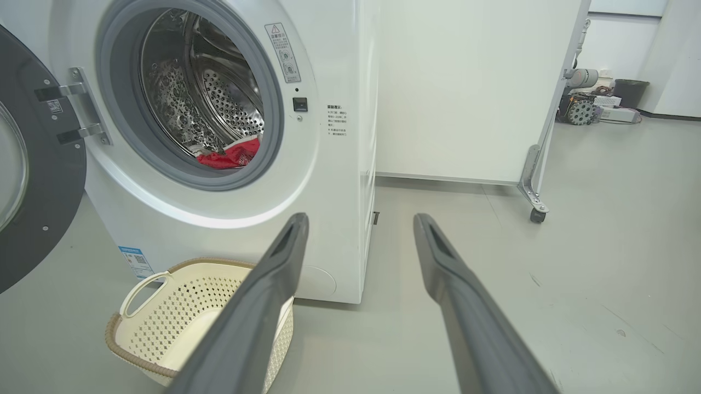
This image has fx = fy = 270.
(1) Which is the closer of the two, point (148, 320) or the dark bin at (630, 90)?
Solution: point (148, 320)
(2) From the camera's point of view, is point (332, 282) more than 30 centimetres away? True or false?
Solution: True
